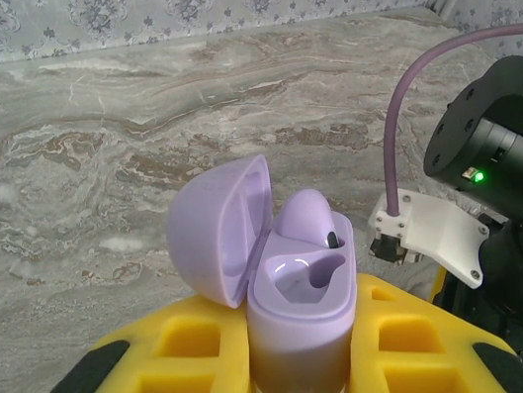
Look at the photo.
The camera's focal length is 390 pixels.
<question>Placing cropped thumbnails of the earbud @ (305, 219) and the lid side by side in their original left-to-right order, which would be at the left end, the lid or the earbud @ (305, 219)?</question>
<answer>The lid</answer>
<question>Counting the lid and the earbud @ (305, 219), how many lie further right in the image than the earbud @ (305, 219): none or one?</question>
<answer>None</answer>
